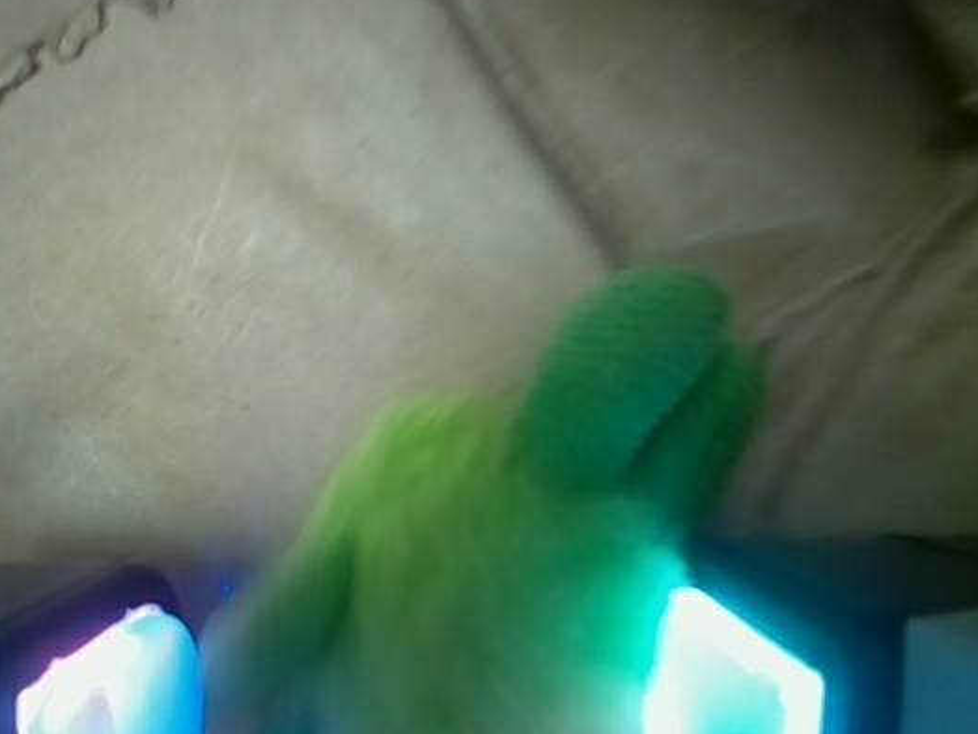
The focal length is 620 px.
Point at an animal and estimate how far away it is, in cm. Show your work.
Position in the image: (463, 602)
Opposite edges: (331, 480), (671, 589)
Apparent span = sqrt((671 - 331)^2 + (589 - 480)^2) = 357 px
Physical span ≈ 4.2 cm
Depth = focal length * physical span / apparent span = 620 * 4.2 / 357 = 7.3 cm
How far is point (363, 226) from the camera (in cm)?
7.5
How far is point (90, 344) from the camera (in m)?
0.075
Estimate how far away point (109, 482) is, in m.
0.075
